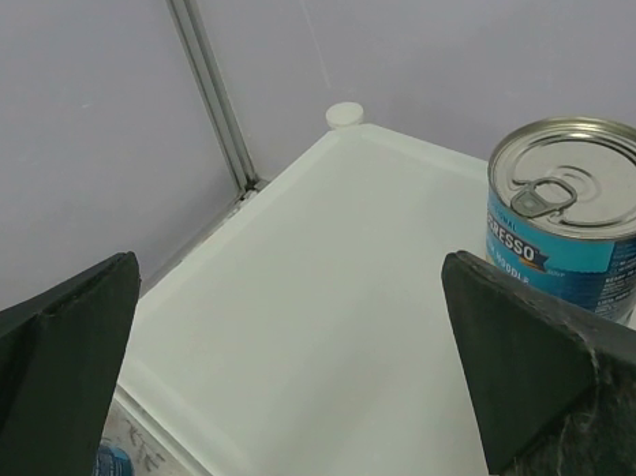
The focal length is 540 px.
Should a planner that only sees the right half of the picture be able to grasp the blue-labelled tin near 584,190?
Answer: yes
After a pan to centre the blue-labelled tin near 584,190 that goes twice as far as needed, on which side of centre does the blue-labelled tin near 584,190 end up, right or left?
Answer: left
